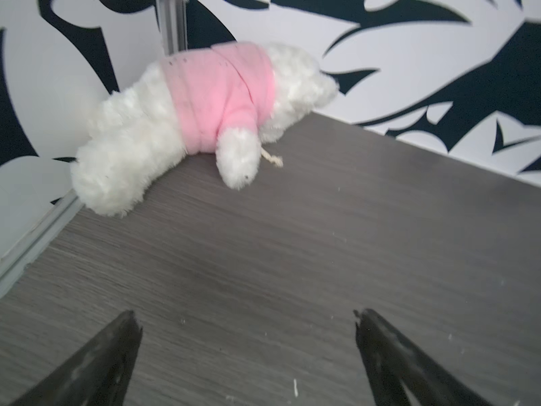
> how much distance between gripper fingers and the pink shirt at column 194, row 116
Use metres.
0.195 metres
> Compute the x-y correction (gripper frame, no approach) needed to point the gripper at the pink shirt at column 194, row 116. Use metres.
left: 0.051 metres, then up: 0.050 metres
